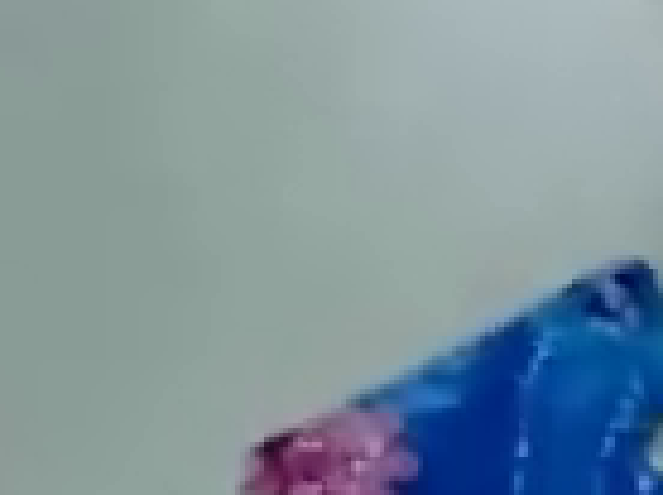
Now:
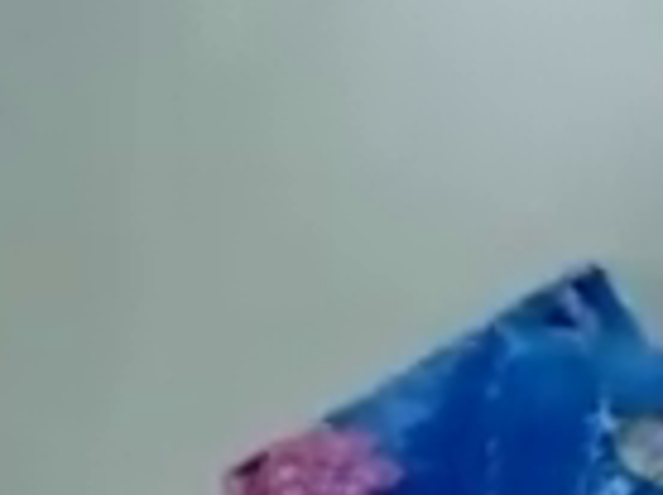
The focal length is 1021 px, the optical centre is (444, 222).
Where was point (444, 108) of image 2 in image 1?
[435, 193]
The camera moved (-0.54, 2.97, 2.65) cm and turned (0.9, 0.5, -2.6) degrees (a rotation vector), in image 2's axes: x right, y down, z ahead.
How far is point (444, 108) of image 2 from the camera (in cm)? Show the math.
In image 1: (435, 193)
Lens distortion: small
Corrected for the turn = (435, 193) rotated by (-0.9, -0.5, 2.6) degrees = (427, 208)
Parallax in y = 208 − 108 = 100 px
Pixels from centre = 208 − 222 = -14 px
Depth = (focal length × move down − pixels from centre × move ahead) ÷ parallax = (1021 × 2.97 − (-14) × 2.65) ÷ 100 = (3032.37 − (-37.1)) ÷ 100 = 3069.47 ÷ 100 = 30.7 cm
